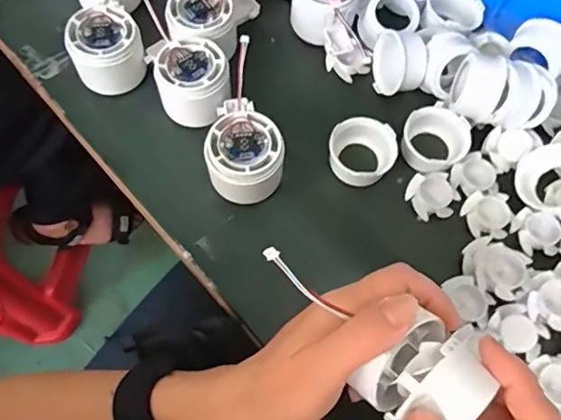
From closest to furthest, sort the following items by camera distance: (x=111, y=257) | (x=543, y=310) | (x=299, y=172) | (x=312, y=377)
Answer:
(x=312, y=377)
(x=543, y=310)
(x=299, y=172)
(x=111, y=257)

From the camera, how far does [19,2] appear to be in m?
0.503

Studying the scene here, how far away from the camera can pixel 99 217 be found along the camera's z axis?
3.005 ft

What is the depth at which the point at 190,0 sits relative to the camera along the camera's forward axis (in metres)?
0.431

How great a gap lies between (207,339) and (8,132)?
17.77 inches

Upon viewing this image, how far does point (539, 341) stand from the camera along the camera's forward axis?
0.375 m

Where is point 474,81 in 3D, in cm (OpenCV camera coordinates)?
(15.7, -10.4, 41.4)

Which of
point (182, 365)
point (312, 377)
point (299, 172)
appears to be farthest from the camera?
point (299, 172)

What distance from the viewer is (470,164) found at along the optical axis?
1.406 ft

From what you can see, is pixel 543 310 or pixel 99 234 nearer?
pixel 543 310

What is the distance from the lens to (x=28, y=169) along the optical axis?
667 millimetres

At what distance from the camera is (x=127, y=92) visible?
447mm

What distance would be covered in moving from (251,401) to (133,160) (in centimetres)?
24.6

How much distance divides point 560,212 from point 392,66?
180 mm

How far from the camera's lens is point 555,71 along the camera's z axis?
0.435m

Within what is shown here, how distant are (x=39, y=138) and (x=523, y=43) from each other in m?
0.556

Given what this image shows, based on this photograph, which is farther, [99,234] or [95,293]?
[95,293]

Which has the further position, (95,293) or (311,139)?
(95,293)

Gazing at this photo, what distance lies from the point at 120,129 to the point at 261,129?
13.4cm

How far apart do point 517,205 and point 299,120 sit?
194 millimetres

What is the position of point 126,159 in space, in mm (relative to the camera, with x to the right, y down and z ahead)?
(-129, -42, 430)

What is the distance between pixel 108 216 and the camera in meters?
0.929

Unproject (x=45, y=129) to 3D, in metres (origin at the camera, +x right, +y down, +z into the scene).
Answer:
(-0.296, -0.101, 0.646)
